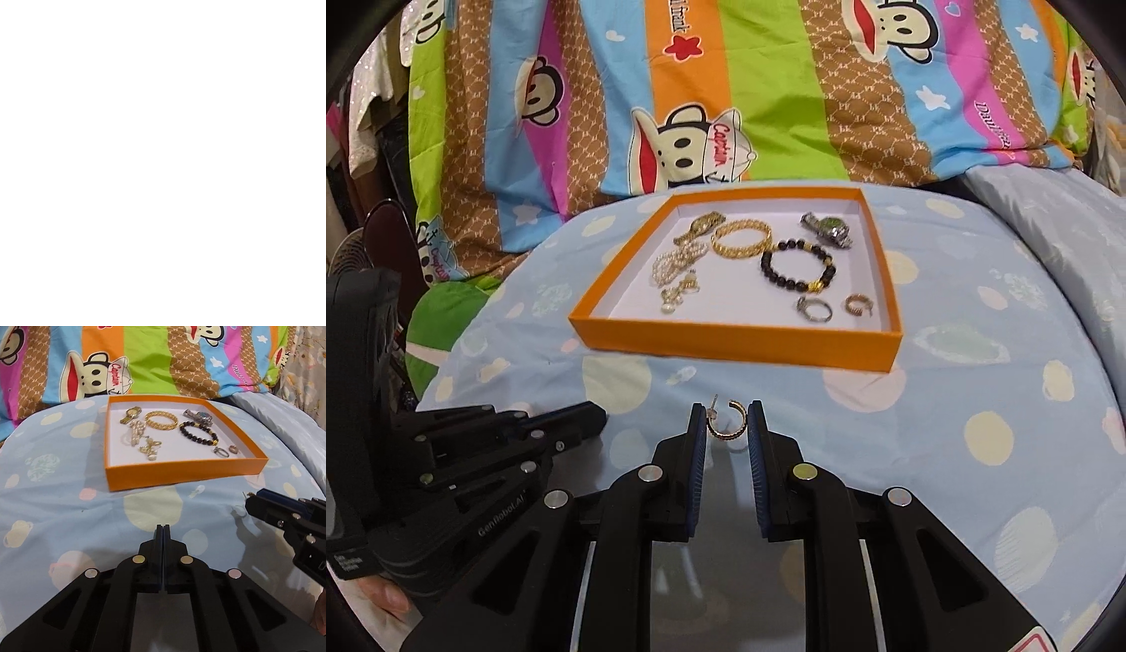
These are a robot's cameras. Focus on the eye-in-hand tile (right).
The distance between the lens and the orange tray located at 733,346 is 171 mm.
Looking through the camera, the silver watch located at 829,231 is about 245 mm away.
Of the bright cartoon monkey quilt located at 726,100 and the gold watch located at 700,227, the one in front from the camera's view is the gold watch.
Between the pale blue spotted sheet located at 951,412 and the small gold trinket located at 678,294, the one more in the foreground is the pale blue spotted sheet.
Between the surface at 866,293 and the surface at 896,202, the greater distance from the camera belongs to the surface at 896,202.
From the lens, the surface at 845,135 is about 382 mm away.
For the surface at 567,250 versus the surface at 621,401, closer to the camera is the surface at 621,401.
